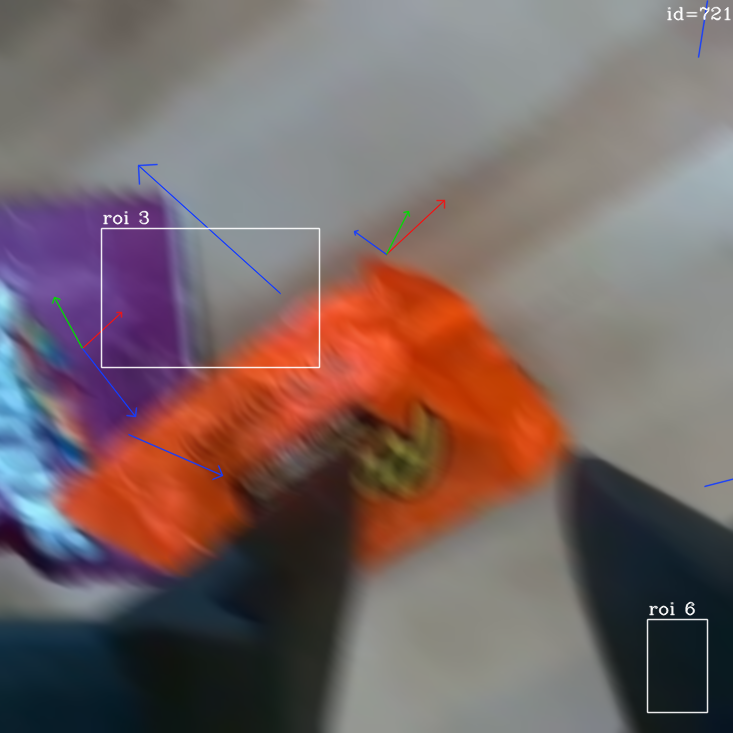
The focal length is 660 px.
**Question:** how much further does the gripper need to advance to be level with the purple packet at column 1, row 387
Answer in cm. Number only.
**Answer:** 1.7

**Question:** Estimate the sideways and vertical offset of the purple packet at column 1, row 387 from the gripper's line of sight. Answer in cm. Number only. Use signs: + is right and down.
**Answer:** (-8.7, -1.1)

